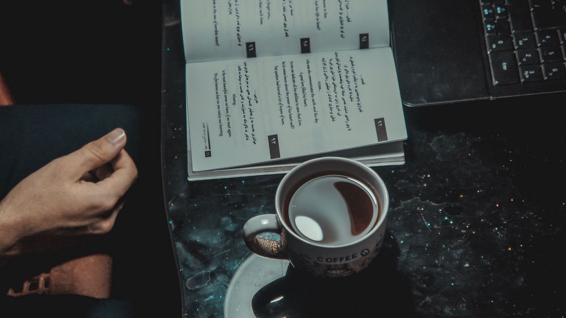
Compare the depth of the book page at pixel <291, 107> and the cup handle at pixel <263, 243>. Which is farther?
The book page.
Camera-to-spot at <414, 141> range?
0.575 metres.
In the actual world, the cup handle at pixel <263, 243> is how far from the white coffee cup at pixel <315, 245>?
0.064 metres.
How far does the camera sit from the white coffee cup at pixel <315, 245>?
0.441 metres.
What is the depth value of the spot at <453, 59>?
0.594 metres.
So how far is the book page at pixel <291, 107> from the spot at <453, 59>?
0.160 metres.
In the actual world, the spot at <416, 218> is how far from the spot at <414, 141>?
0.078 metres.
